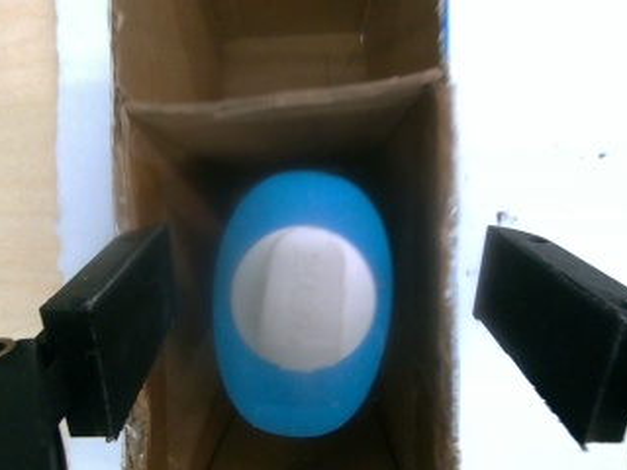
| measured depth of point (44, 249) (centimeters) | 31.1 |
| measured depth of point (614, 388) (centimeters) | 7.2 |
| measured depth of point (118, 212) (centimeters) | 12.5 |
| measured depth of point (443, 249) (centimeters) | 12.4 |
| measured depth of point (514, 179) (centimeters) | 28.8 |
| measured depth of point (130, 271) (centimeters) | 7.9 |
